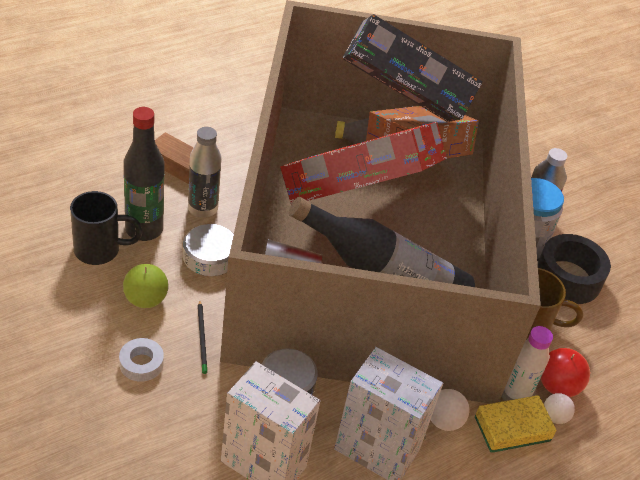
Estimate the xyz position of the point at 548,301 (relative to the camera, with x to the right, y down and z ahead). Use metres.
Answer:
(0.352, 0.095, 1.538)

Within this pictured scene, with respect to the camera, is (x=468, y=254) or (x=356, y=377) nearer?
(x=356, y=377)

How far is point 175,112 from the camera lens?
1785 millimetres

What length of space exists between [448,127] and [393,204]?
0.17 meters

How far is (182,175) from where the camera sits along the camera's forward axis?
1657mm

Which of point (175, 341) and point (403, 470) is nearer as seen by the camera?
point (403, 470)

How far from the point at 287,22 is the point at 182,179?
1.020 ft

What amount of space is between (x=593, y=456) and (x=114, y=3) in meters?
1.26

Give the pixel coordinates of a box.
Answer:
[412, 69]

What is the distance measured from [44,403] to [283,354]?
0.33 meters

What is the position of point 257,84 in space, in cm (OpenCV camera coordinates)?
(-11.7, -29.1, 186.9)

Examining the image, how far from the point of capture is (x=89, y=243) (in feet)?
4.86

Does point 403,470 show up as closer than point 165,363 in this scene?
Yes

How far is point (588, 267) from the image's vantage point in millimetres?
1623

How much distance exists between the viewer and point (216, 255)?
1511mm

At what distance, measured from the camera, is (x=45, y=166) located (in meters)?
1.65

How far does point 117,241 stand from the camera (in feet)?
4.98

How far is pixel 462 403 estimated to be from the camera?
1.35 m
